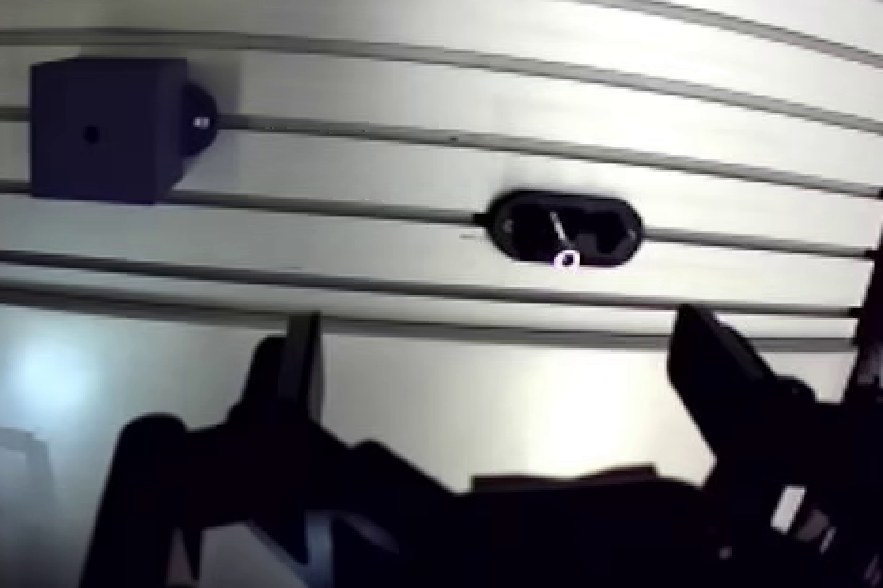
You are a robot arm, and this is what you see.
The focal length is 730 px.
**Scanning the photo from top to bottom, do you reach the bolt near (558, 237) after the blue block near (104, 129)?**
Yes.

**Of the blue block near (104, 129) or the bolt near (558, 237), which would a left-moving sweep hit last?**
The blue block.

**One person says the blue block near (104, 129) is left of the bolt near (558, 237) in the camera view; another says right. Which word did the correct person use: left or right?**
Left.

